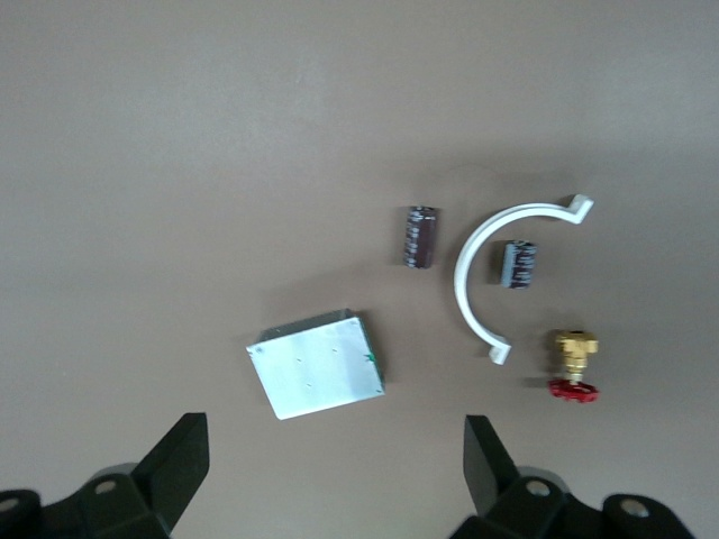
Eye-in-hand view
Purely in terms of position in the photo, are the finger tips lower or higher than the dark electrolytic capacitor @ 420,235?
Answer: Lower
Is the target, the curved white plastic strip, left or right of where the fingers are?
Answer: right
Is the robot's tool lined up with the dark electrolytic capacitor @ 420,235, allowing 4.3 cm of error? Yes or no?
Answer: No
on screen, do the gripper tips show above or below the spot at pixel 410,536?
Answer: Above
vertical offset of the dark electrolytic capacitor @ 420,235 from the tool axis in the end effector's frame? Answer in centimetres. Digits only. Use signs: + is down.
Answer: -7.7
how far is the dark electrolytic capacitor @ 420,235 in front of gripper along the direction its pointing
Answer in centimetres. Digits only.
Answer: 28.6
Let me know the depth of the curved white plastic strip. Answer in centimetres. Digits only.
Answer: 43.4
